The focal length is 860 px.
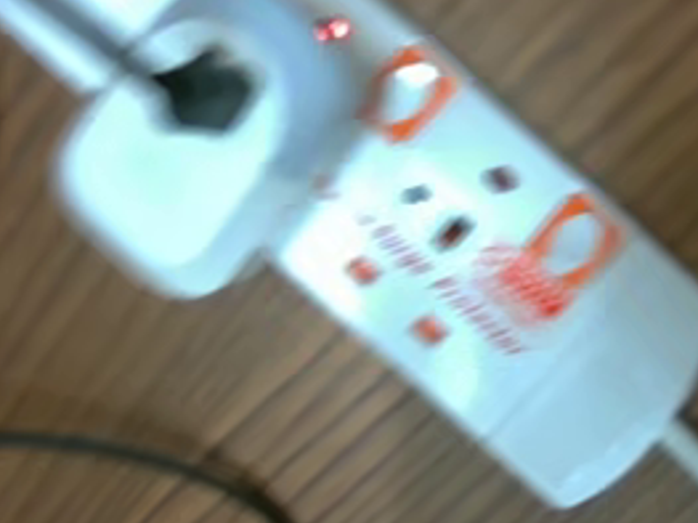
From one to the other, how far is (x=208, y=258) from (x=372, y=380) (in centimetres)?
7.3

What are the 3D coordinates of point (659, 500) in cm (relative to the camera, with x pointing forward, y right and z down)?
(23.0, 8.7, 6.7)

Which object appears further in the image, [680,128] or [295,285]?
[295,285]

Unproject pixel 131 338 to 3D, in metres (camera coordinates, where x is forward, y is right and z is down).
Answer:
(0.261, -0.064, 0.023)

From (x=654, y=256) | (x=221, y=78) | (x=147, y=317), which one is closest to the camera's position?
(x=221, y=78)

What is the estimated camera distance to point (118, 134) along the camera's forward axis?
19.1 cm

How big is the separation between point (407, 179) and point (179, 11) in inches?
2.48

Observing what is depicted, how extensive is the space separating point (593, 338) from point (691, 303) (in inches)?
1.01

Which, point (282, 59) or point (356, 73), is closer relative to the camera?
point (282, 59)

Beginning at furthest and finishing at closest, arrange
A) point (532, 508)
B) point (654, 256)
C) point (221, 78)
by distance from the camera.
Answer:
point (532, 508), point (654, 256), point (221, 78)

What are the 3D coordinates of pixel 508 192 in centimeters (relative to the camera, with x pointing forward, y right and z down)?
(20.7, 3.9, -1.6)

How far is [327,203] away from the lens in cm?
21.6

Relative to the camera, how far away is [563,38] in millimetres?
225

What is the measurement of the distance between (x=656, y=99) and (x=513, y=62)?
38mm

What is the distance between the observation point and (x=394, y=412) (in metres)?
0.245

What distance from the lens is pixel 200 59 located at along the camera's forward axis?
0.169 m

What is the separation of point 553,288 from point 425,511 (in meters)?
0.082

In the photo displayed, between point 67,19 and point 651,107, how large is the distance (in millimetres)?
150

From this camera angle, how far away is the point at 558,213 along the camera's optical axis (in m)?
0.207

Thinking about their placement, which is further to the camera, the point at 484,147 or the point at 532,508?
the point at 532,508

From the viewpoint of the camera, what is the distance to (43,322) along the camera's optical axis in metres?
0.266

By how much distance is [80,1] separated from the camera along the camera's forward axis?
0.742 ft

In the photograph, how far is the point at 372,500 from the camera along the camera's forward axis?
249 millimetres
